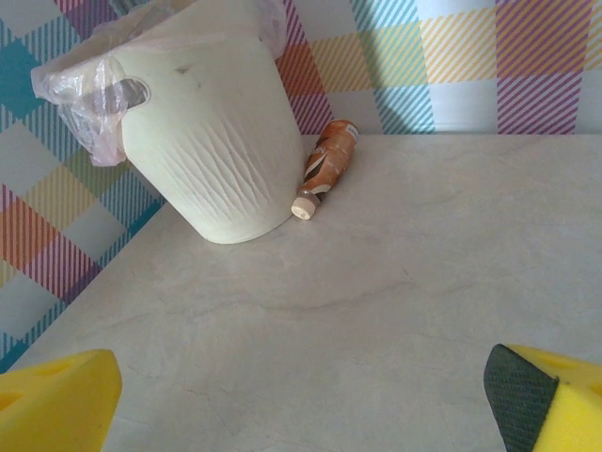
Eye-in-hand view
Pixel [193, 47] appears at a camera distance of 36.8 cm.
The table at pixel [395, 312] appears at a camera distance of 38.5 cm.
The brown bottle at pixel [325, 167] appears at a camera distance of 53.2 cm.
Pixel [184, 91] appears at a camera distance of 38.9 cm.
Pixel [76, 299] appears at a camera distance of 62.4 cm.
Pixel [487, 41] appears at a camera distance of 44.1 cm.
